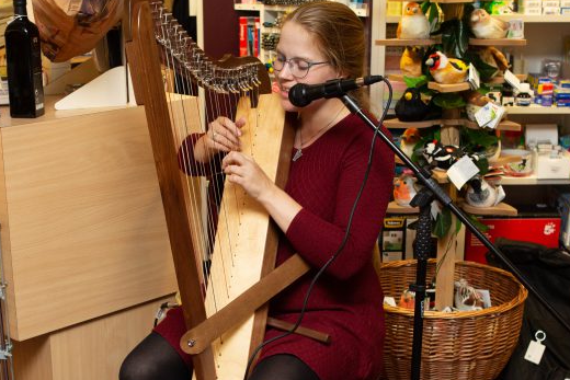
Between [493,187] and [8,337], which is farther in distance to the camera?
[493,187]

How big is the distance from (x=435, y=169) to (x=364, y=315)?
780 millimetres

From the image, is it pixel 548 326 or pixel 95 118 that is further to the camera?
pixel 548 326

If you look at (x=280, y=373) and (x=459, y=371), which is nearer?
(x=280, y=373)

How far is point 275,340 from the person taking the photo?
205cm

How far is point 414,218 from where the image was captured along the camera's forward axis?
329 cm

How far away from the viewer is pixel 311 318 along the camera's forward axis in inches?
82.6

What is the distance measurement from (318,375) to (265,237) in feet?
1.05

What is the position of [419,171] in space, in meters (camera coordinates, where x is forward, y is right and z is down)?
(1.79, 0.25, -0.03)

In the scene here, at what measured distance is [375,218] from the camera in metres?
2.06

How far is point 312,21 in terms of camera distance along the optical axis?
6.67 feet

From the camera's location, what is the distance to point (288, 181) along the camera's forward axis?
2.15 meters

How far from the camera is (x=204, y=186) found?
2.58m

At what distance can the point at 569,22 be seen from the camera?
3.82 m

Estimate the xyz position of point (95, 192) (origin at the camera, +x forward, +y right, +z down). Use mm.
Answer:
(2239, -456, 5)

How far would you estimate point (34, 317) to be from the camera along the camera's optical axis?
2.17m

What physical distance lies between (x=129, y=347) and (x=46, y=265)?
0.39 metres

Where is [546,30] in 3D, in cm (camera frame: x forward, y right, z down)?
(400, 108, -66)

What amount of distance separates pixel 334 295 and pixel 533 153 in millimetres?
1855

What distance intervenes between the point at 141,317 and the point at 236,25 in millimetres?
2362

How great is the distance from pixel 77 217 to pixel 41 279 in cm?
17
